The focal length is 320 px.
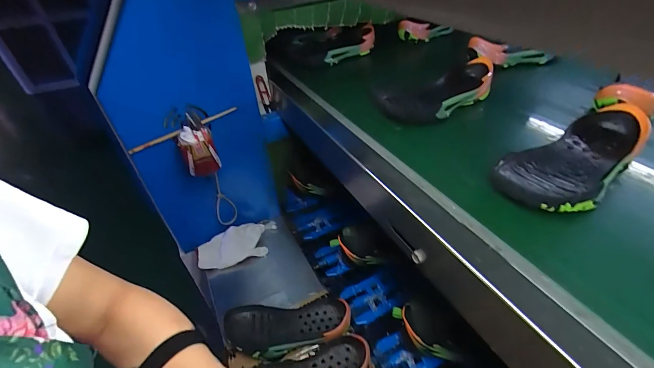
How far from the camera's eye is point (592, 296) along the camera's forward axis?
0.30 metres

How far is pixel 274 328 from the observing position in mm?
648

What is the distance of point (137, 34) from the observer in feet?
2.56

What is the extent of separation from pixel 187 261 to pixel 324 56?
0.64 m

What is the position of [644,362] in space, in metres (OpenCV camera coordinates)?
(0.246, 0.138, 0.245)

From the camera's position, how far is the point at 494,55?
0.68 meters

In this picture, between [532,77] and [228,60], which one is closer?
[532,77]

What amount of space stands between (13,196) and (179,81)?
2.412 feet

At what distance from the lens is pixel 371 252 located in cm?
75.0

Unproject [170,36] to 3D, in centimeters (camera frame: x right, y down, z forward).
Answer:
(-36.7, -34.7, 74.3)

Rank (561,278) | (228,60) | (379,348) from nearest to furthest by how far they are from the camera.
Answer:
(561,278) → (379,348) → (228,60)

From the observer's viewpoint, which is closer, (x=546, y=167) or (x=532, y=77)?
(x=546, y=167)

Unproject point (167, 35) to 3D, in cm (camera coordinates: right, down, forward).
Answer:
(-37.7, -35.2, 74.9)

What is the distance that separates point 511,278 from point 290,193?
76.6 cm

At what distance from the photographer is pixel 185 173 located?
0.72 metres

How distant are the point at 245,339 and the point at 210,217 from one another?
31.9cm

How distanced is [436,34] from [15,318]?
96.2cm

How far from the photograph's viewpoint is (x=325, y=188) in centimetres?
96.5

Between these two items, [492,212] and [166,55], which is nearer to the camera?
[492,212]

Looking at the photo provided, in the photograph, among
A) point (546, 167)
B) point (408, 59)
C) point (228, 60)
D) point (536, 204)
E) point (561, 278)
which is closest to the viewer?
point (561, 278)

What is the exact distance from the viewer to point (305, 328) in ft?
2.11

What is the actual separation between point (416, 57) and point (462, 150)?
0.46 m

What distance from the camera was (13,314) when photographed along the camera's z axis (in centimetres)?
17.3
